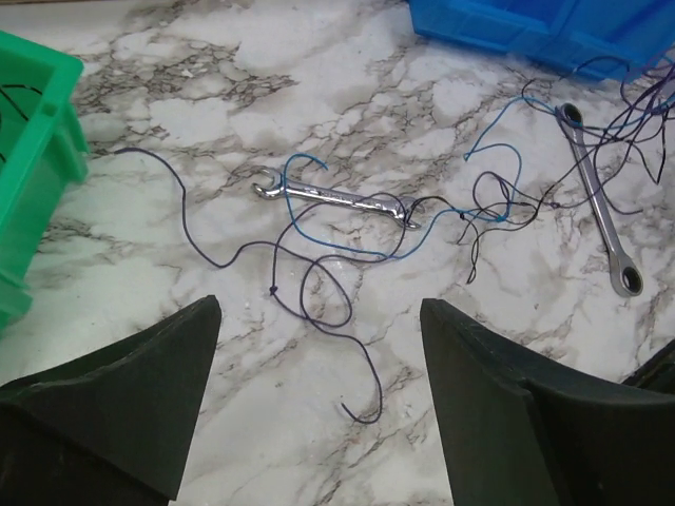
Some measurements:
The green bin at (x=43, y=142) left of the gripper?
yes
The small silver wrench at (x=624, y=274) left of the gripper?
no
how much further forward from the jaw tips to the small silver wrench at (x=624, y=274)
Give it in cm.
19.2
